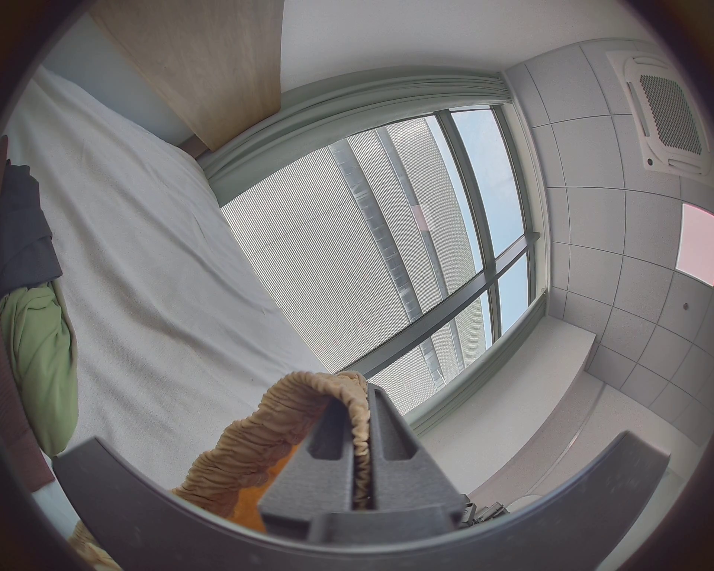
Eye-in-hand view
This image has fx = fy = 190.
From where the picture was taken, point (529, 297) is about 2047 millimetres away.
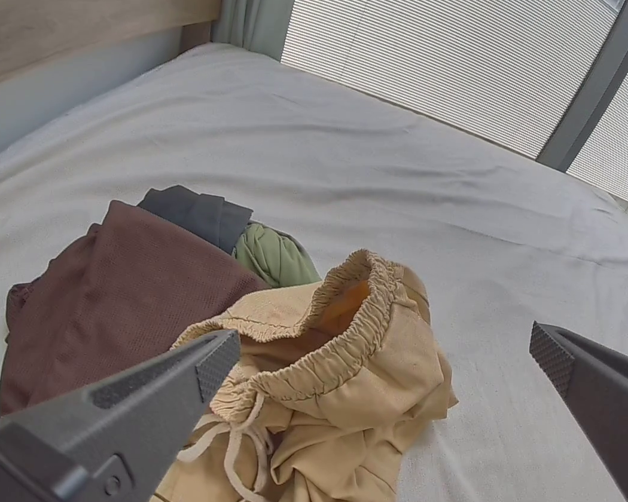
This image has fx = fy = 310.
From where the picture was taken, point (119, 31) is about 544 millimetres away.
